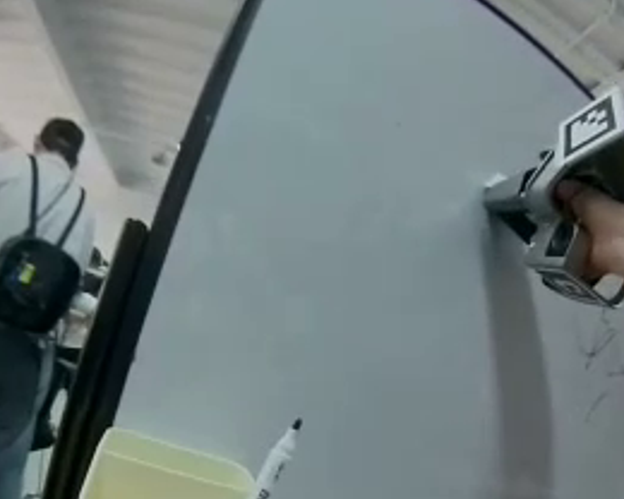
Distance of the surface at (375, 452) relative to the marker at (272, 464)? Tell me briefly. Estimated: 156 mm.
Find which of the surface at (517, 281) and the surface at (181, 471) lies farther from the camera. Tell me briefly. Looks like the surface at (517, 281).
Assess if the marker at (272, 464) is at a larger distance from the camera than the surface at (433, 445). no
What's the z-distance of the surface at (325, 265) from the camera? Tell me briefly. Estimated at 344 mm.
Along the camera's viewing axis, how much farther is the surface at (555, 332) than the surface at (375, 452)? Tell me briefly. Something like 144 mm.
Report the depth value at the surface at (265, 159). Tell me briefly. 347 mm from the camera.
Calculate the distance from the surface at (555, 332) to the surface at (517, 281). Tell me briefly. Best guess: 105 mm.
